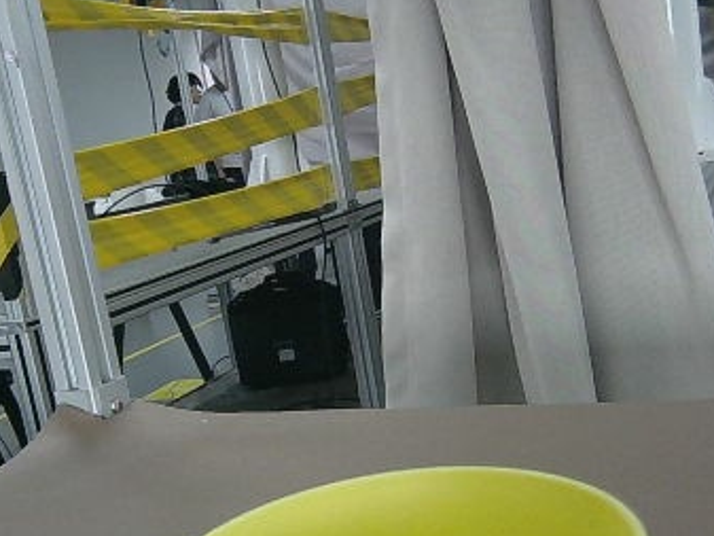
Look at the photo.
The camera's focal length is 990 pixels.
Comparing the spot at (204,219) with the spot at (382,503), the object at greater depth is the spot at (204,219).
From the spot at (263,236) to the spot at (104,325) it is 145.2 cm.
The depth of the spot at (172,534) is 40.3 cm.
Seen from the camera, of the spot at (263,236) and the spot at (104,325) the further one is the spot at (263,236).
In this image, the depth of the spot at (651,119) is roughly 94.2 cm.
The camera sees the spot at (469,47) at a depth of 97.2 cm.
